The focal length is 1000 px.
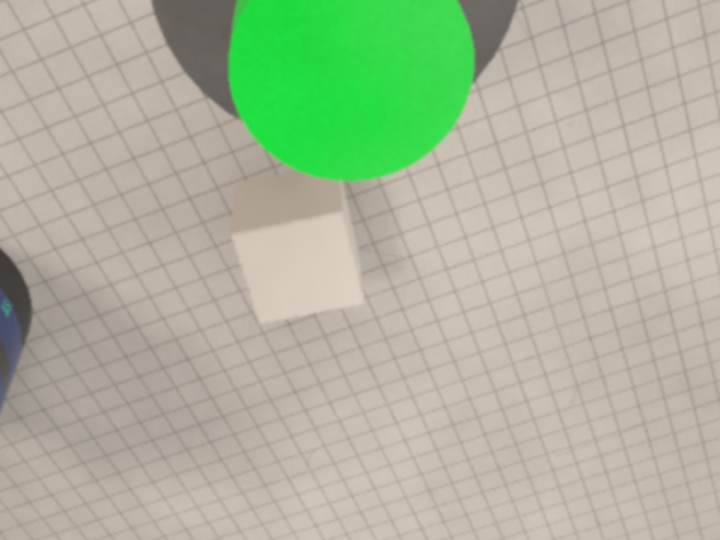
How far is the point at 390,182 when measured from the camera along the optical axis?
283mm

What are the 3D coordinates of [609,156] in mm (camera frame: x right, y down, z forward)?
(70, -32, 283)

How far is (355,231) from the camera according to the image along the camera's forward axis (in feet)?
0.954

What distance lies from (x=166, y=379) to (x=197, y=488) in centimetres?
4.9

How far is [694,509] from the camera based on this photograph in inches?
14.32

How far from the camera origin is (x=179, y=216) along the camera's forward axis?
0.284m

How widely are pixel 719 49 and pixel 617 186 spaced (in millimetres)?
46

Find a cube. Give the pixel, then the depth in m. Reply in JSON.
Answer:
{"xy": [295, 245], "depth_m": 0.258}

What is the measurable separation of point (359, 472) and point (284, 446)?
28 mm

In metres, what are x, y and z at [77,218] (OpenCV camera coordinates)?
(-0.080, -0.015, 0.282)

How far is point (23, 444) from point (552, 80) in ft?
0.668

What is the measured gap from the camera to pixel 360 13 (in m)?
0.118

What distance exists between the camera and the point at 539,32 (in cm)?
26.2

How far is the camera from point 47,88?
0.261 m

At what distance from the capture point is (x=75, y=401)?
0.318 m
